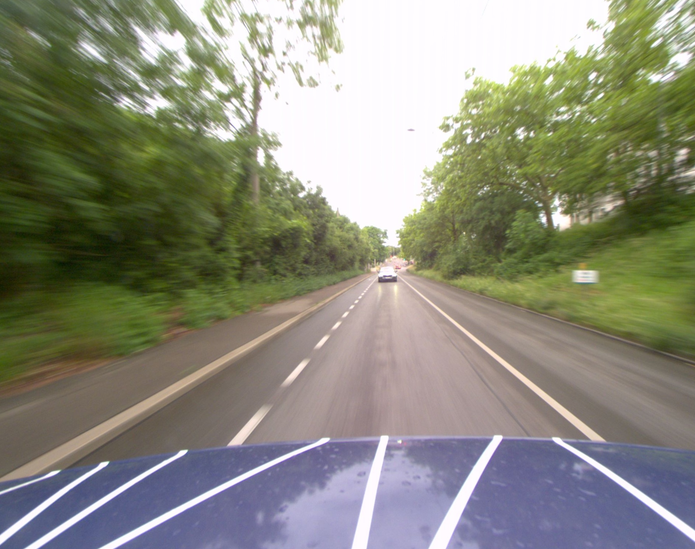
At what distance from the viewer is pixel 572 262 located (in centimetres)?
1400

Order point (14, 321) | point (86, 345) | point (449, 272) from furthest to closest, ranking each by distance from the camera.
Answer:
1. point (449, 272)
2. point (14, 321)
3. point (86, 345)

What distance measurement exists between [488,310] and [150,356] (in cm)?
1054

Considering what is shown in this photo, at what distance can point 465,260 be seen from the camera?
1021 inches

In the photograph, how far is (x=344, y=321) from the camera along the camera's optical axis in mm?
10316

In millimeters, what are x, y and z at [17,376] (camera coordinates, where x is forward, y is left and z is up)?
(5052, 4349, -1348)

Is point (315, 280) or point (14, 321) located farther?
point (315, 280)

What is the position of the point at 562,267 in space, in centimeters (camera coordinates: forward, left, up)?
(1399, -967, 32)

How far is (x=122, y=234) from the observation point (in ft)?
28.5

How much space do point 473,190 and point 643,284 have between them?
17.3 m

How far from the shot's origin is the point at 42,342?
244 inches

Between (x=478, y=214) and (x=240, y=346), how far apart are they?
20.2 metres

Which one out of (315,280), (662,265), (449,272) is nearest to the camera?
(662,265)

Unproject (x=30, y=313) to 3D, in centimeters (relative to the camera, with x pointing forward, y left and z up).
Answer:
(669, 556, -68)

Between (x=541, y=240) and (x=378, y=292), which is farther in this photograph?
(x=378, y=292)

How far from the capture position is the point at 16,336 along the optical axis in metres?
5.97

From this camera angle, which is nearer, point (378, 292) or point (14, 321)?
point (14, 321)

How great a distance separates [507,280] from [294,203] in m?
12.6

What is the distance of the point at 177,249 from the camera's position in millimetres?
9378

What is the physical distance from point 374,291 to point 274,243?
24.9 ft

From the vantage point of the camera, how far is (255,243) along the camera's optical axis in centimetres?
1354

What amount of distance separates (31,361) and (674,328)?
1105 centimetres

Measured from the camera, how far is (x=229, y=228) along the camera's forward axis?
12.0m
